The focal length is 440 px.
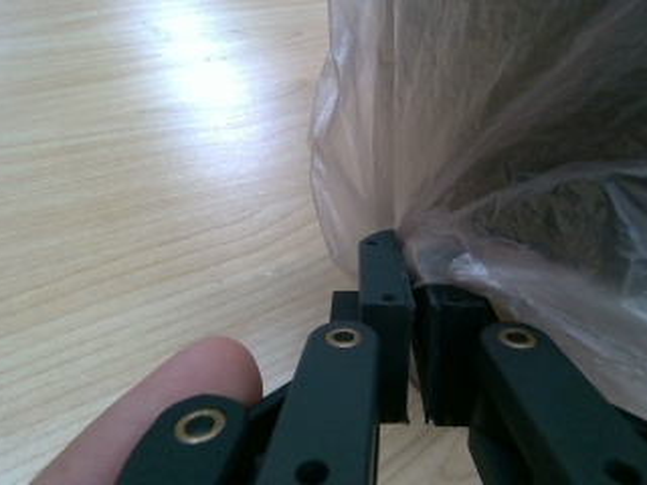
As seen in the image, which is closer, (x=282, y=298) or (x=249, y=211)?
(x=282, y=298)

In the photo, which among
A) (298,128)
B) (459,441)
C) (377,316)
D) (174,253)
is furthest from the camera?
(298,128)

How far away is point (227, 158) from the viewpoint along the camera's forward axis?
0.228 meters

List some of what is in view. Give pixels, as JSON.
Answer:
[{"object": "bag", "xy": [563, 201]}]

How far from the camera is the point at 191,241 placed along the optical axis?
0.194 m

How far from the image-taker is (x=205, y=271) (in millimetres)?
185

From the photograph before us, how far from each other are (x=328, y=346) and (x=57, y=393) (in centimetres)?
12.5

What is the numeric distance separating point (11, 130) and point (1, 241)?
2.93 inches

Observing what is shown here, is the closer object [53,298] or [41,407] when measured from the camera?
[41,407]

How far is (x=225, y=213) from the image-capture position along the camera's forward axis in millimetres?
206

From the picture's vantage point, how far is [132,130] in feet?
0.781

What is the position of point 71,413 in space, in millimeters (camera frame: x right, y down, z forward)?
(-81, 55, 149)

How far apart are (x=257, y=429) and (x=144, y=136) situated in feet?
0.682

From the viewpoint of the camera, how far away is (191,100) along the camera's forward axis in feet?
0.847

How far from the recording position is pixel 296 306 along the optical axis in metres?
0.176

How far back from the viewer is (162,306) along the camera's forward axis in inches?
6.86

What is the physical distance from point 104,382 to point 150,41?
0.232 m

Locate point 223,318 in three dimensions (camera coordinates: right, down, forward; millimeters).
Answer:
(-38, 29, 172)
